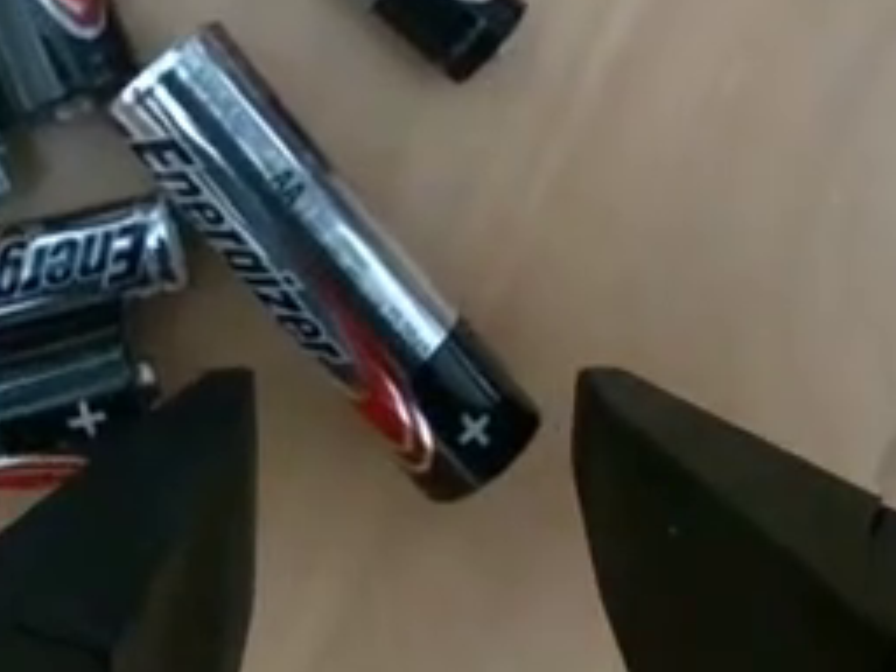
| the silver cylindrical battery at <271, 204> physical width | 12 mm. |
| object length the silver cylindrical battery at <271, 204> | 49 mm. |
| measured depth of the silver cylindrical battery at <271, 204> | 101 mm. |
